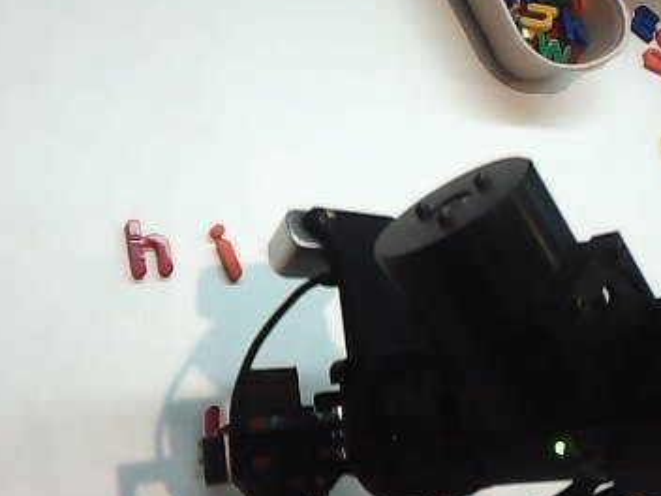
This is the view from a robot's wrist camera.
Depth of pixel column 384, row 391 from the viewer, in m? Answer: 0.338 m
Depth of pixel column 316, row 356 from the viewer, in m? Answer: 0.479 m
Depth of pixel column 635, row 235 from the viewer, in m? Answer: 0.621 m
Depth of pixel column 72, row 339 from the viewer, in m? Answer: 0.434 m
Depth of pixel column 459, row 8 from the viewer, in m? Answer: 0.642 m
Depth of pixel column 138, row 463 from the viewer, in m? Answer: 0.422 m
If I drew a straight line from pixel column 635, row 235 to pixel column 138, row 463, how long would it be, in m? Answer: 0.394 m
